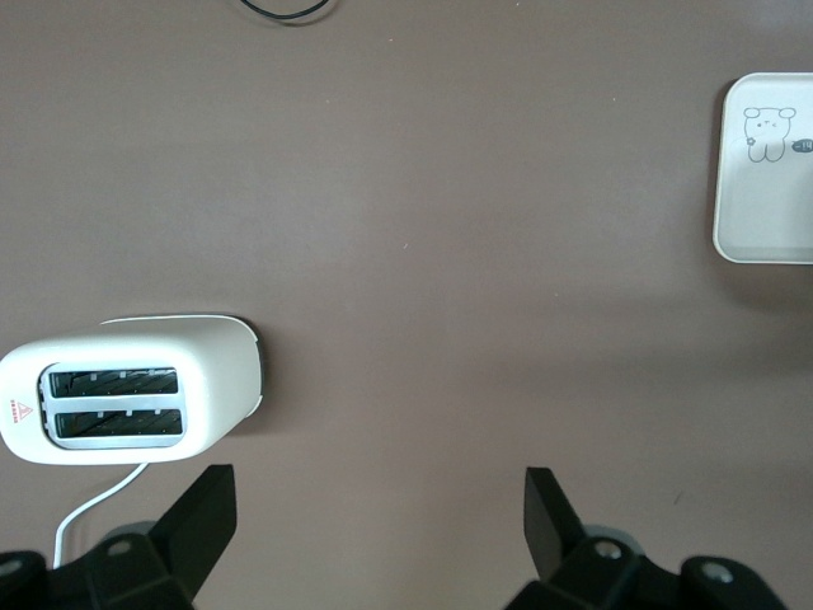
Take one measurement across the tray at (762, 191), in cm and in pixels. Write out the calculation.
Actual size ≈ 22.5 cm
Edge pixels: (762, 73), (762, 263)
Size in pixels = 263 − 73 = 190 px
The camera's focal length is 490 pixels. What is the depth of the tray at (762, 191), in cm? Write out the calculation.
Depth = focal length × actual size ÷ size in pixels = 490 × 22.5 ÷ 190 = 58.0 cm
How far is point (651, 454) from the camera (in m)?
0.634
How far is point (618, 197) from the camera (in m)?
0.602
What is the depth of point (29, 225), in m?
0.622
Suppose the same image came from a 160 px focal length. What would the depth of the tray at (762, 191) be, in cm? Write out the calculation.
Depth = focal length × actual size ÷ size in pixels = 160 × 22.5 ÷ 190 = 18.9 cm
